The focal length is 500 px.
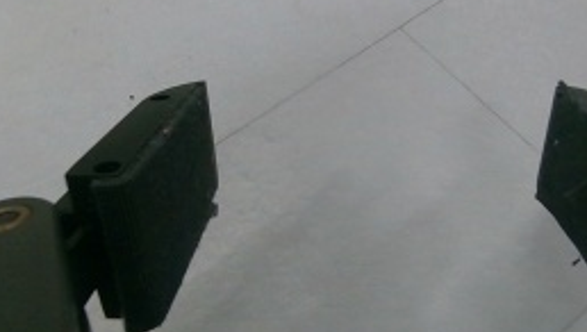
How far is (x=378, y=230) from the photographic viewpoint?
12.5cm

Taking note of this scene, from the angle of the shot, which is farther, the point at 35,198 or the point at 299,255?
the point at 299,255

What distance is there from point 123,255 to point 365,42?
0.103m

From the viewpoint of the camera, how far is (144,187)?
3.13 inches

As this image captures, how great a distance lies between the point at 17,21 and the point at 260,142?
3.95 inches

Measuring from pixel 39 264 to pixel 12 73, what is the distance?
122mm

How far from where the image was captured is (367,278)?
0.119 metres

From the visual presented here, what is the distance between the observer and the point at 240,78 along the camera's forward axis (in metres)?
0.153

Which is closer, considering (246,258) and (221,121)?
(246,258)

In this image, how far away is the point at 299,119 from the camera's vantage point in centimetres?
14.3

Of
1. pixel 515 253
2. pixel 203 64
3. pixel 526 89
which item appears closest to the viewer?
pixel 515 253

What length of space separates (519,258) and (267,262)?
6.2 centimetres

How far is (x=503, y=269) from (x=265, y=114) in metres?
0.078

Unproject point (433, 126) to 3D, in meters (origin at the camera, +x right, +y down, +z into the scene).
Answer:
(0.040, -0.011, 0.136)

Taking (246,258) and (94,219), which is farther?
(246,258)

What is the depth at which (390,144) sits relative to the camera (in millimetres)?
135

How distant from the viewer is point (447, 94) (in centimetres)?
14.0

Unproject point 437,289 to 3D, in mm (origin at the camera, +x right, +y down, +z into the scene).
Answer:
(35, 30, 116)

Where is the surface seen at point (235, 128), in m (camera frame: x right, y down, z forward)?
(-0.016, -0.011, 0.145)

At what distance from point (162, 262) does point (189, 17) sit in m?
0.105

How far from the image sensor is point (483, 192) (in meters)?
0.125

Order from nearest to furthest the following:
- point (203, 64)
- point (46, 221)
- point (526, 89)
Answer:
1. point (46, 221)
2. point (526, 89)
3. point (203, 64)

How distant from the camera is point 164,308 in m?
0.088
